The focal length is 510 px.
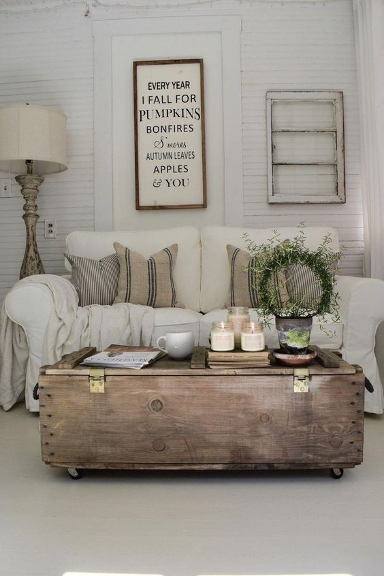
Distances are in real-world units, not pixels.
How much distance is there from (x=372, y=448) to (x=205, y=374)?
2.97ft

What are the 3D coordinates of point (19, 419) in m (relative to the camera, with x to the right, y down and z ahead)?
(-0.90, 0.68, 2.67)

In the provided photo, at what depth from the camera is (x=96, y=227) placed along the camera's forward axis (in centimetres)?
385

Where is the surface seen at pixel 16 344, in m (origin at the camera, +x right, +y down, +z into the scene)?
(-0.97, 0.31, 2.85)

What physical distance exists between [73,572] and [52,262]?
2.91 meters

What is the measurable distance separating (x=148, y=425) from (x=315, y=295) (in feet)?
4.59

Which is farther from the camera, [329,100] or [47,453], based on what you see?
[329,100]

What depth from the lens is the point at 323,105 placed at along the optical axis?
12.5 ft

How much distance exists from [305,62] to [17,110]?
2.10 meters

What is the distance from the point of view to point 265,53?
383 cm

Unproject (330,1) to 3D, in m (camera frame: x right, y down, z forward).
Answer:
(1.02, -2.12, 3.80)

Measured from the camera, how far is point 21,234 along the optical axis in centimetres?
397

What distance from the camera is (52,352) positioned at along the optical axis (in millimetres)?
2580

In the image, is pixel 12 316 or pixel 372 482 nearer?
pixel 372 482

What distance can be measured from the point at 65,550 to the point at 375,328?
1860 millimetres

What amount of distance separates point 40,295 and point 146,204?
1468 millimetres

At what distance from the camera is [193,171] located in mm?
3811

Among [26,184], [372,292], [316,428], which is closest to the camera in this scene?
[316,428]

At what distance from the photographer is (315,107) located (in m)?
3.81

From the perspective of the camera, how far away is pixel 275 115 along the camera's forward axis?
382 centimetres

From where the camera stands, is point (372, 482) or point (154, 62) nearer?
point (372, 482)

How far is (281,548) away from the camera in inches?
54.1

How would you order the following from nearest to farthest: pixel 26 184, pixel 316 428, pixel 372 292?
pixel 316 428 → pixel 372 292 → pixel 26 184
